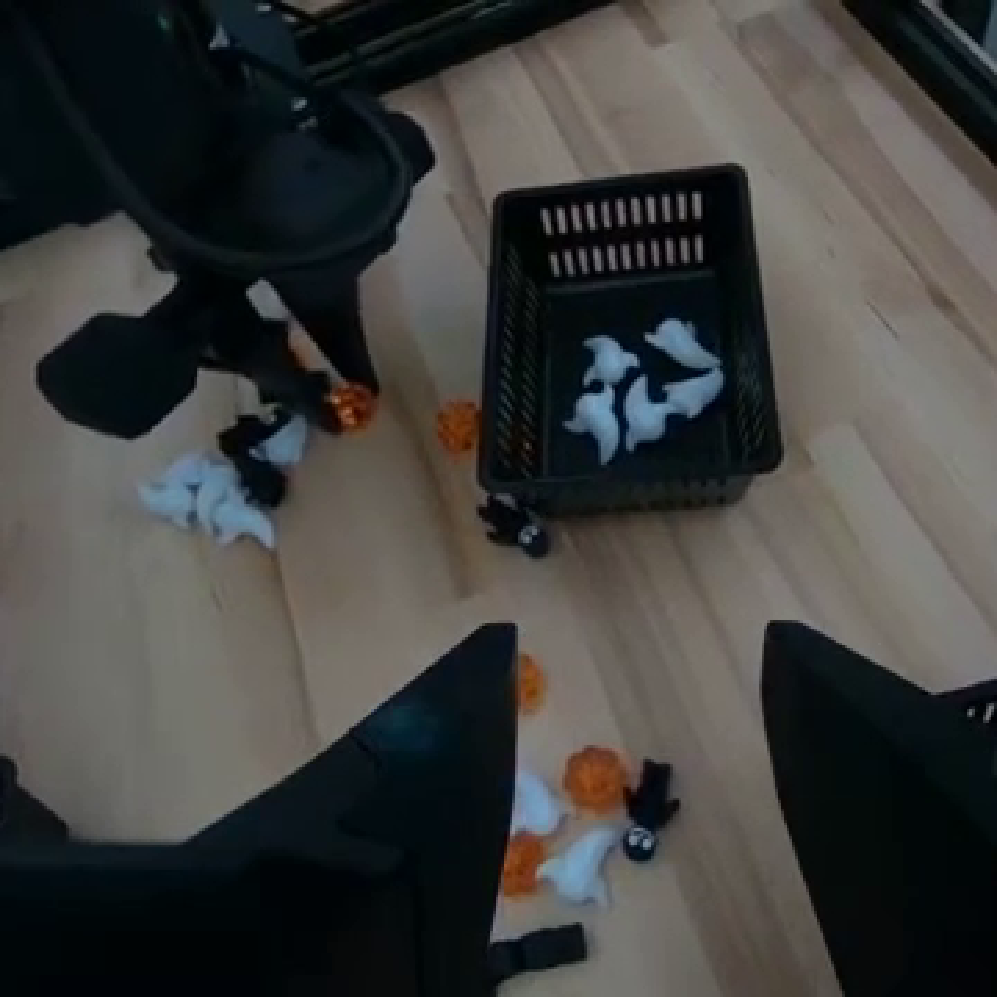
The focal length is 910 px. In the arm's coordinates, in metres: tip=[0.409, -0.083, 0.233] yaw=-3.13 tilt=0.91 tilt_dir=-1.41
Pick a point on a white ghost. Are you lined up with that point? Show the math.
White ghost: pixel (569, 870)
Going straight down, the gripper lands at: (713, 902)
Offset right in the image ≈ -0.049 m
Offset up in the image ≈ 0.010 m
Image right, in the arm's axes = (cos(yaw), sin(yaw)) = (cos(-3.13), sin(-3.13)) = (-1.000, -0.012)
Image up, in the arm's axes = (-sin(yaw), cos(yaw)) = (0.012, -1.000)
Move = offset right × image right + offset up × image up = -0.049 × (-1.000, -0.012) + 0.010 × (0.012, -1.000) = (0.049, -0.009) m
Goal = tip + move = (0.409, -0.083) + (0.049, -0.009) = (0.458, -0.092) m
Length of the move = √(0.049² + (-0.009)²) = 0.050 m
Lined up (within 0.02 m)? 0.050 ≥ 0.02, so no
